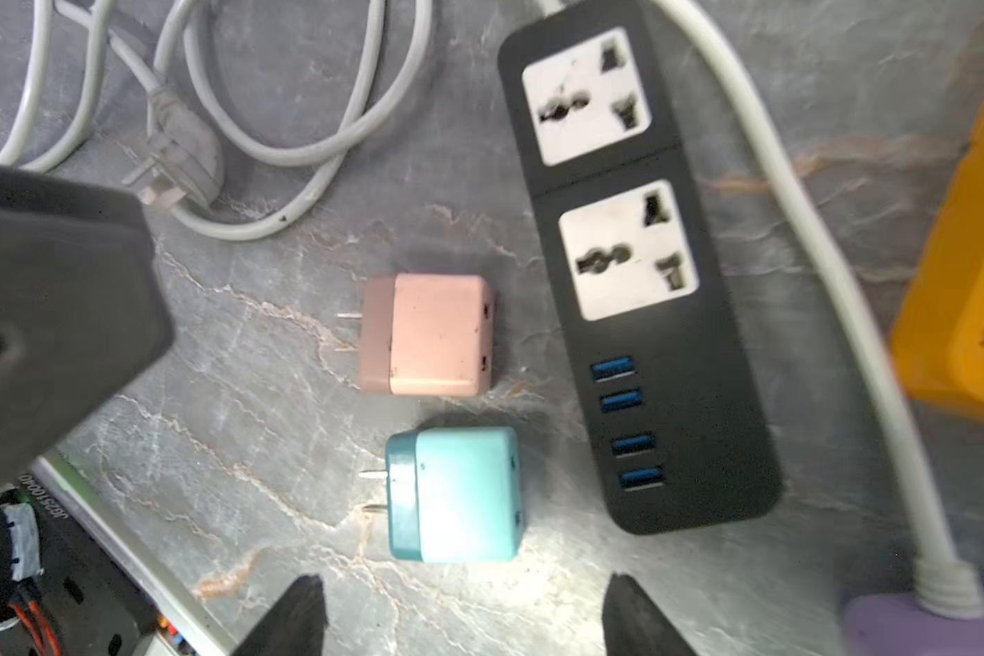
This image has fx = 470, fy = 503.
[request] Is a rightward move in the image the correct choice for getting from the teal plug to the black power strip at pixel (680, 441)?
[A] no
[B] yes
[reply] B
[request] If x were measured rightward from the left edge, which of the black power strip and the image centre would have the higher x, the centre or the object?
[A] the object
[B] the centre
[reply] A
